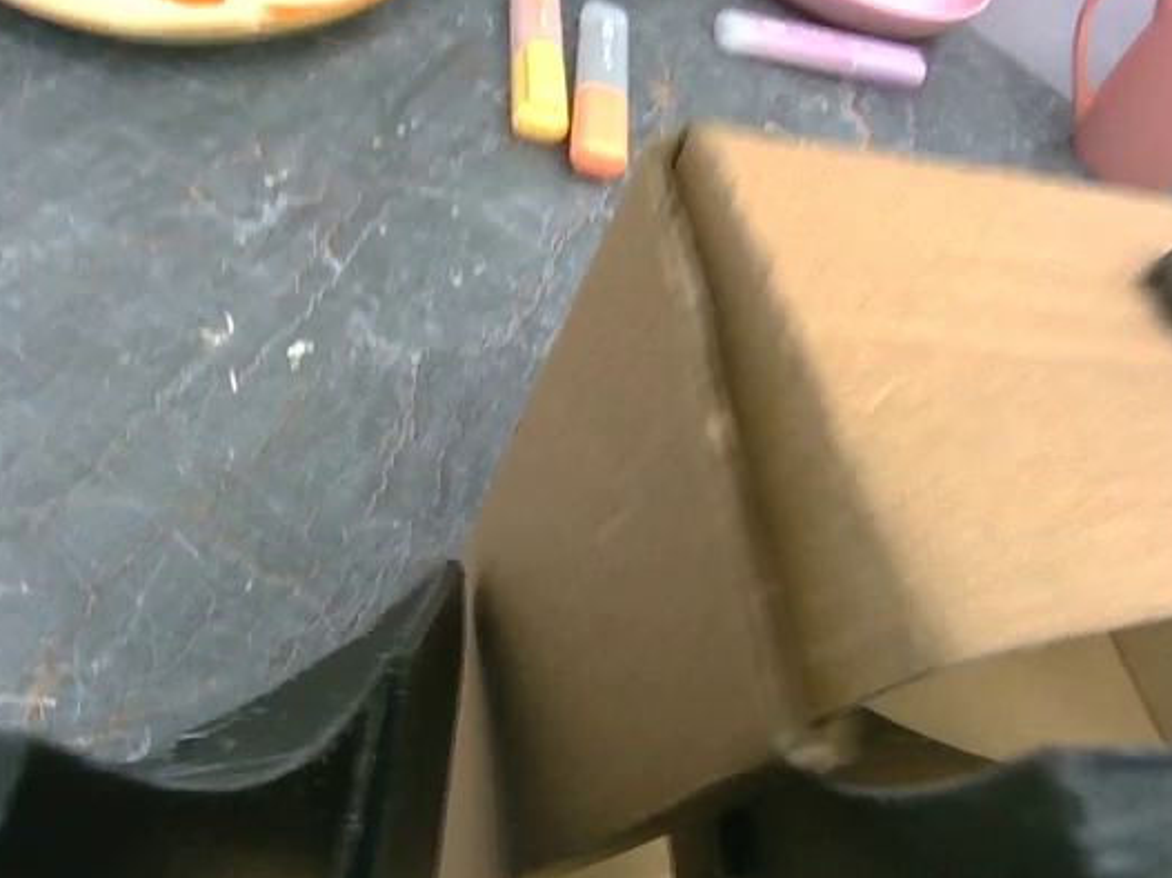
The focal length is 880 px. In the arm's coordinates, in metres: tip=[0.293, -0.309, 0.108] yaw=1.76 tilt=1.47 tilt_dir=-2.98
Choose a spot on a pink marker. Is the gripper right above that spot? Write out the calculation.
Pink marker: at (792, 43)
Where the gripper would land: (556, 583)
Gap right in the image ≈ 0.143 m
Gap up in the image ≈ 0.362 m
Image right, in the arm's axes = (cos(yaw), sin(yaw)) = (cos(1.76), sin(1.76)) = (-0.188, 0.982)
Image up, in the arm's axes = (-sin(yaw), cos(yaw)) = (-0.982, -0.188)
Move = gap right × image right + gap up × image up = 0.143 × (-0.188, 0.982) + 0.362 × (-0.982, -0.188) = (-0.382, 0.072) m
Target = tip + move = (0.293, -0.309) + (-0.382, 0.072) = (-0.089, -0.237) m
Length of the move = √((-0.382)² + 0.072²) = 0.389 m
Lined up (within 0.02 m)? 0.389 ≥ 0.02, so no
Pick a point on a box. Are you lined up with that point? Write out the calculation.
Box: at (872, 443)
Where the gripper would land: (556, 583)
Gap right in the image ≈ 0.000 m
Gap up in the image ≈ -0.032 m (measured in the arm's xy plane; from this camera angle, the point appears above the landing spot)
Image right, in the arm's axes = (cos(yaw), sin(yaw)) = (cos(1.76), sin(1.76)) = (-0.188, 0.982)
Image up, in the arm's axes = (-sin(yaw), cos(yaw)) = (-0.982, -0.188)
Move = gap right × image right + gap up × image up = 0.000 × (-0.188, 0.982) + (-0.032) × (-0.982, -0.188) = (0.031, 0.006) m
Target = tip + move = (0.293, -0.309) + (0.031, 0.006) = (0.324, -0.303) m
Length of the move = √(0.031² + 0.006²) = 0.032 m
Lined up (within 0.02 m)? 0.032 ≥ 0.02, so no
